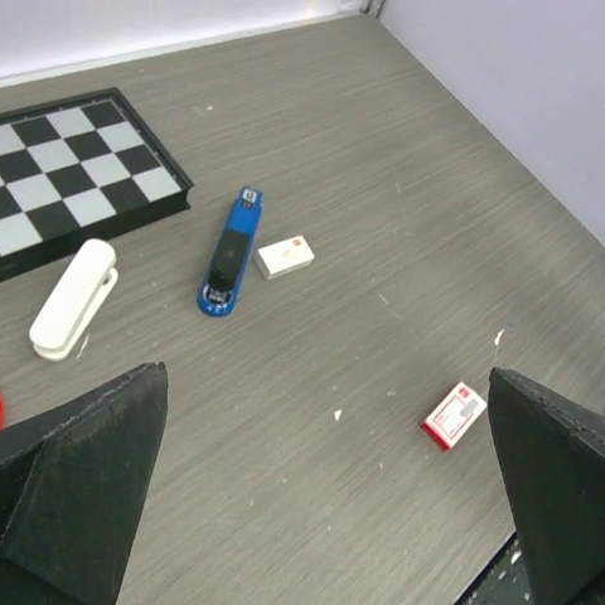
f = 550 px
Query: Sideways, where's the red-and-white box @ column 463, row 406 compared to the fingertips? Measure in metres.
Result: 0.134m to the right
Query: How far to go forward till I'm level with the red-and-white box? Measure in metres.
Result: Around 0.197m
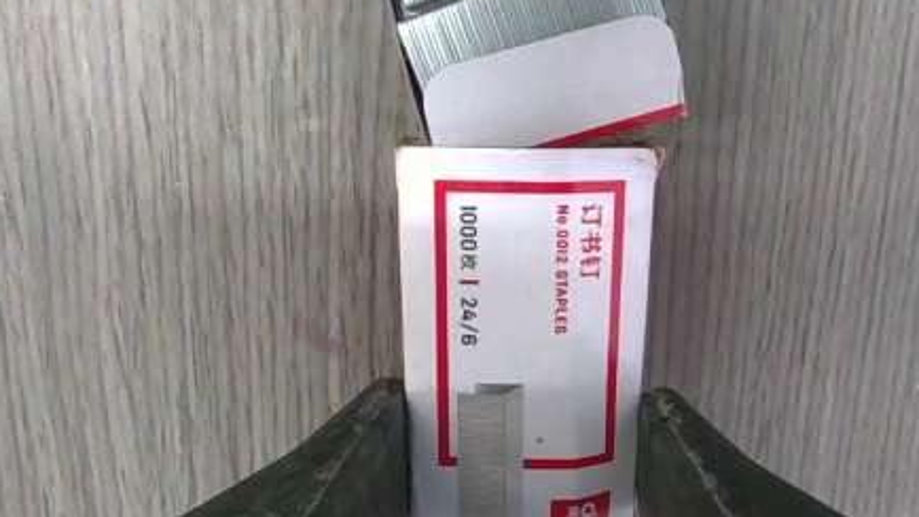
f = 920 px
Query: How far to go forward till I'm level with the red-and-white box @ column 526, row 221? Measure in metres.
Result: Around 0.006m
